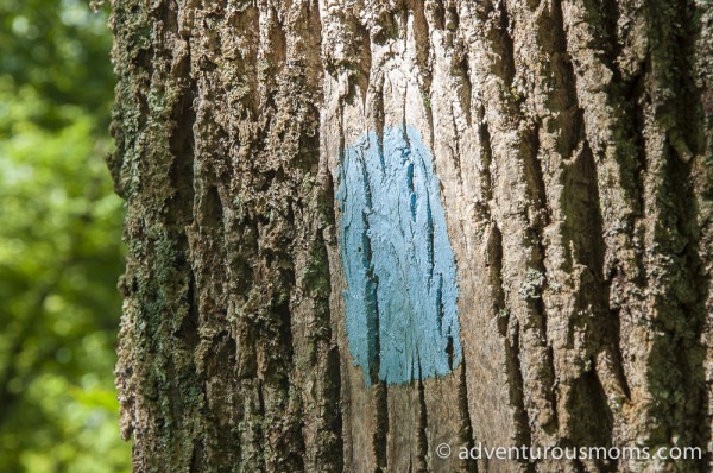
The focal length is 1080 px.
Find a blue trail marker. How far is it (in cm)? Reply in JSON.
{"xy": [396, 259], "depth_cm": 62.3}
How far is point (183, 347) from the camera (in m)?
0.69
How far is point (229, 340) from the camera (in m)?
0.67
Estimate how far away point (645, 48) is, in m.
0.58
